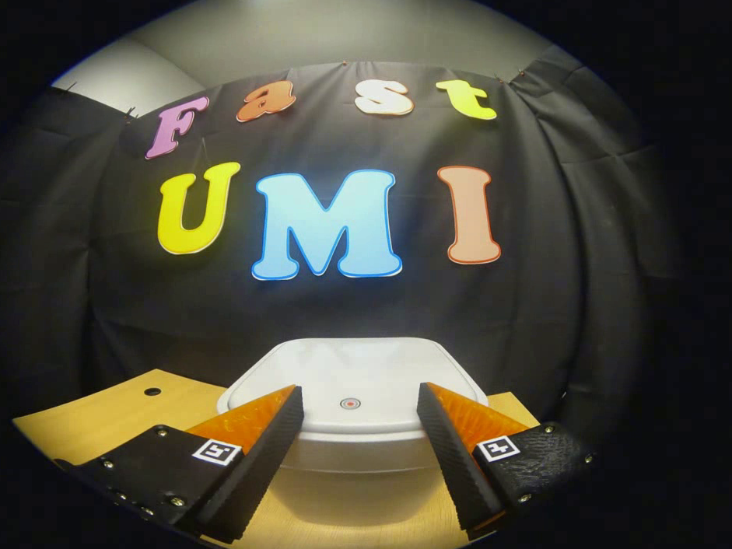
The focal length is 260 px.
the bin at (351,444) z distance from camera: 11.7 centimeters
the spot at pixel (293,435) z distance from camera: 10.8 centimeters
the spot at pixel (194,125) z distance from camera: 55.8 centimeters
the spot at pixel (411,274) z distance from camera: 58.1 centimeters
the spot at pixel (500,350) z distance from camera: 58.5 centimeters
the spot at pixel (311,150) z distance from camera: 59.0 centimeters
